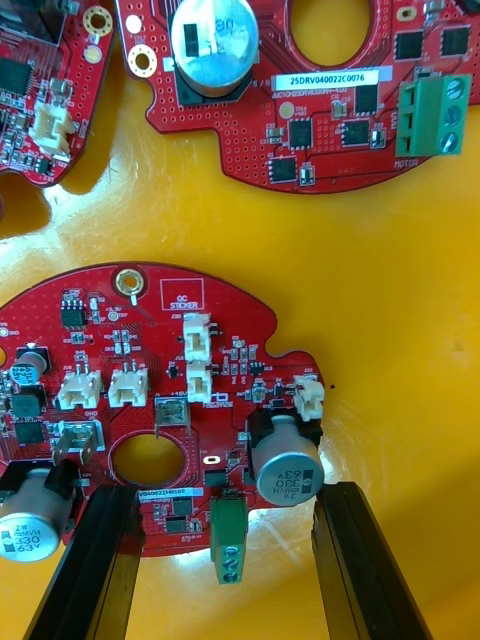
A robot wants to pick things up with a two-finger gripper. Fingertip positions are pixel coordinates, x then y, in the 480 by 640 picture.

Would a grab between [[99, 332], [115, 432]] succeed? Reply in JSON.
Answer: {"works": true}

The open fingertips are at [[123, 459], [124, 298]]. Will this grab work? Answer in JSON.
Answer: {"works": true}

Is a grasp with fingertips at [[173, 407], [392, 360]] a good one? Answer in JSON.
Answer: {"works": false, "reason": "slips"}

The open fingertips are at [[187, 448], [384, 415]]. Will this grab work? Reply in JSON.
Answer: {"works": true}

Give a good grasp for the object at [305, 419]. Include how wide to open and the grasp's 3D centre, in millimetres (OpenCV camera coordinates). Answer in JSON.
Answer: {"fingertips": [[205, 433], [362, 423]], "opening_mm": 41, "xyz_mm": [14, 30, 101]}

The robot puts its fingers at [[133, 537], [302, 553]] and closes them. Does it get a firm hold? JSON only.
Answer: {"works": true}

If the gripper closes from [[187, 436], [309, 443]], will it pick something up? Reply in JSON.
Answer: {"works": false, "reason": "misses"}

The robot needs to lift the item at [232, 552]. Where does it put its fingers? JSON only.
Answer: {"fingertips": [[171, 521], [279, 530]]}

